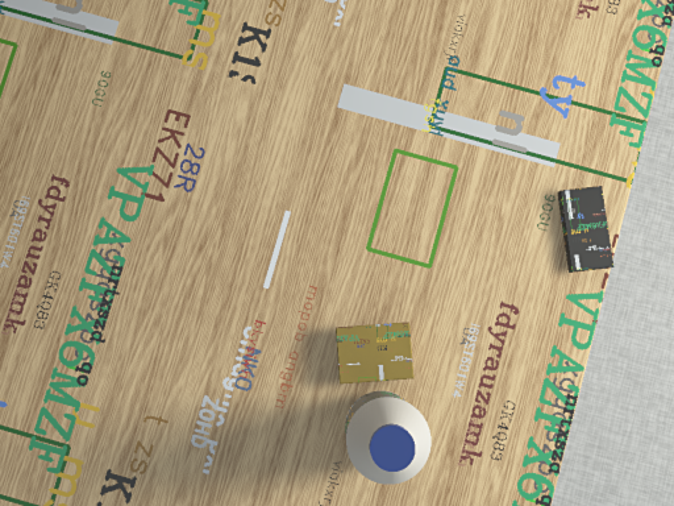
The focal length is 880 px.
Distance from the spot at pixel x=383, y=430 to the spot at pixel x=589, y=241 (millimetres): 269
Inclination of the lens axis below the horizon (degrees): 84
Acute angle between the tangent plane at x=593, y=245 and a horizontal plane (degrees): 0
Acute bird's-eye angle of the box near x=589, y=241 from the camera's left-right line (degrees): 83
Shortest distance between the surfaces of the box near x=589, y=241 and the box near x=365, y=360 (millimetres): 143
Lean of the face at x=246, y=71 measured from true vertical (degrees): 90
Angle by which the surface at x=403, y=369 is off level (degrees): 0
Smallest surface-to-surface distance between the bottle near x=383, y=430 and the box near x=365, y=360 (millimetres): 9
